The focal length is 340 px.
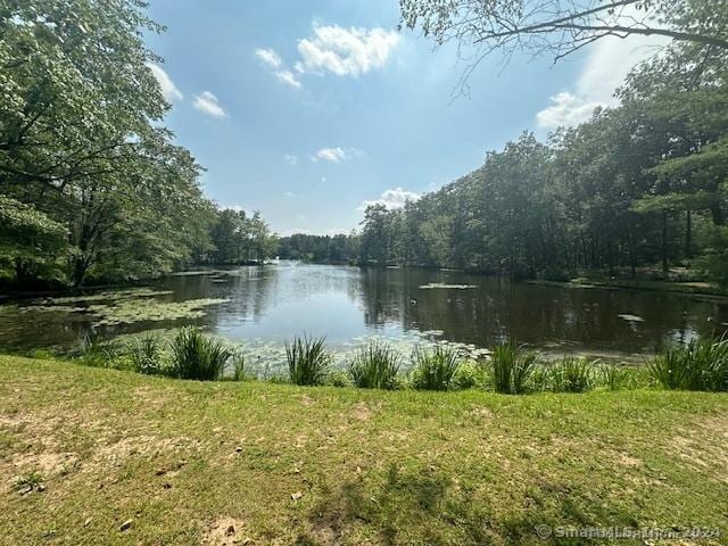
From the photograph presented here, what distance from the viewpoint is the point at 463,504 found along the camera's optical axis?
2.27 metres

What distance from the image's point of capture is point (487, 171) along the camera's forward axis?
3881 cm

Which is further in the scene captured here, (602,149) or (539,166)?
(539,166)

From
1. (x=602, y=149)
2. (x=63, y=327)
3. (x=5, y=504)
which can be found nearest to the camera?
(x=5, y=504)

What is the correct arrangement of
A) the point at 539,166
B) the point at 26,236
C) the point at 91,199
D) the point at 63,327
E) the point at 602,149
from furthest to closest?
the point at 539,166 > the point at 602,149 > the point at 91,199 > the point at 26,236 > the point at 63,327

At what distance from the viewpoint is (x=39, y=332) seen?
32.0 feet

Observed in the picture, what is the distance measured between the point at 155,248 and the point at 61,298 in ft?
23.5

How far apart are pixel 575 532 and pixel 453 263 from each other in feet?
167

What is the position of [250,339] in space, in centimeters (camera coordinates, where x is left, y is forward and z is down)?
(329, 982, 193)

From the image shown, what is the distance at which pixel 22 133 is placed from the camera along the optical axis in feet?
18.0

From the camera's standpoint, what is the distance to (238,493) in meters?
2.36

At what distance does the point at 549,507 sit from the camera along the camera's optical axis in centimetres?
223

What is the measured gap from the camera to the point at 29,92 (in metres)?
5.09

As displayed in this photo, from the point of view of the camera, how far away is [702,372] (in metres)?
4.99

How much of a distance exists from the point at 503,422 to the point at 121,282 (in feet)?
87.2

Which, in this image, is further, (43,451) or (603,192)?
(603,192)

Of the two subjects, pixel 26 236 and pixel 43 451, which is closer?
pixel 43 451

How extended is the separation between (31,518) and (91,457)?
2.23 ft

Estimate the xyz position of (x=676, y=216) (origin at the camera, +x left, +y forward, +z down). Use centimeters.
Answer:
(-2549, 2761, -460)

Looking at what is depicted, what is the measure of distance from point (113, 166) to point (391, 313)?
1099 centimetres

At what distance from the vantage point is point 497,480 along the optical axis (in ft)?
8.22

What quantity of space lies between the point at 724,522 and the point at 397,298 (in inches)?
697

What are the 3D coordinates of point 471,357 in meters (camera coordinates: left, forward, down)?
(-2.63, 8.28, 2.07)
